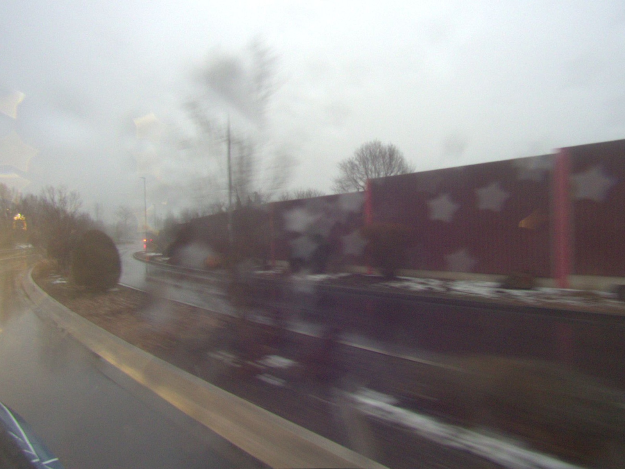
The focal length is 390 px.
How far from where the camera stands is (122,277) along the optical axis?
35.4 feet

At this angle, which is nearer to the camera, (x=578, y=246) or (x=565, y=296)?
(x=565, y=296)

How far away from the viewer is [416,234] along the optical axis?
12.0 meters

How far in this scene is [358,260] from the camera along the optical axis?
45.6ft

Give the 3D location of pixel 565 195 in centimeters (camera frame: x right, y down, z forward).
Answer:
(612, -91, 918)

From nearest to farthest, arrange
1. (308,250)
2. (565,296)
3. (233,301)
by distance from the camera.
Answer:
(565,296), (308,250), (233,301)

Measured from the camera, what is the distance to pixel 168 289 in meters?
28.6

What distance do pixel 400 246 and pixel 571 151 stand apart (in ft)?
15.6

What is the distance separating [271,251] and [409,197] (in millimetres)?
8541

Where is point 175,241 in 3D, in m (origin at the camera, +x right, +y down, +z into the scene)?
(-9.83, 0.52, 28.59)

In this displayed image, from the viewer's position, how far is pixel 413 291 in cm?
978

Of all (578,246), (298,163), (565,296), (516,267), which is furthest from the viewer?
(516,267)

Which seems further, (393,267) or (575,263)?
(393,267)

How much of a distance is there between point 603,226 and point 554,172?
163cm

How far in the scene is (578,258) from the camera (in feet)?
29.5

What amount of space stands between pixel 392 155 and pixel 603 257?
4461cm

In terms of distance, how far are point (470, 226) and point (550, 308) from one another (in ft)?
13.2

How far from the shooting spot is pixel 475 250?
35.3ft

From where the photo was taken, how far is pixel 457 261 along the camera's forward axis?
11.2 metres

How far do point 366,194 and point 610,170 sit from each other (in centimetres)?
698

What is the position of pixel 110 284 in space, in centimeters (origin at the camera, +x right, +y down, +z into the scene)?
(-534, 129, 1059)

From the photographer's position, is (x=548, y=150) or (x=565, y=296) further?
(x=548, y=150)

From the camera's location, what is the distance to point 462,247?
433 inches
